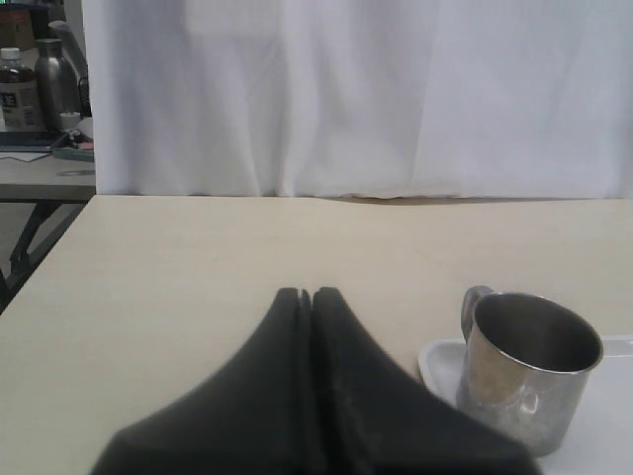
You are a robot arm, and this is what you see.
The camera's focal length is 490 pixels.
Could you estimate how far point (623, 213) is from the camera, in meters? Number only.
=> 0.698
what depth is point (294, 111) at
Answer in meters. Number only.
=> 0.635
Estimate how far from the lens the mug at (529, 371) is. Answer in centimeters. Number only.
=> 29.9
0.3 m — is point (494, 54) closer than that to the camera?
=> no
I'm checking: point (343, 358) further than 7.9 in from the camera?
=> no
